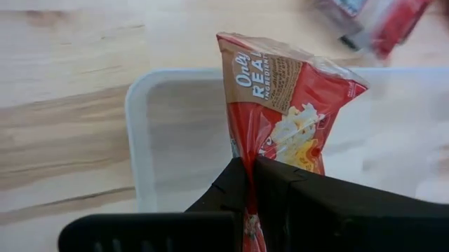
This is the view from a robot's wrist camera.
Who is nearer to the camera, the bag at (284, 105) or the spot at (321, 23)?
bag at (284, 105)
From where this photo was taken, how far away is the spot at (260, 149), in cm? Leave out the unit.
10.9
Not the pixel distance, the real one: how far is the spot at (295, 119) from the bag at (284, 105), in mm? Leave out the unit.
10
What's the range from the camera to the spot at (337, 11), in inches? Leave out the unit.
8.1
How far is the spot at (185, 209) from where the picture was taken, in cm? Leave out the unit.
21.4
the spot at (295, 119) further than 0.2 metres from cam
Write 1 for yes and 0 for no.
0
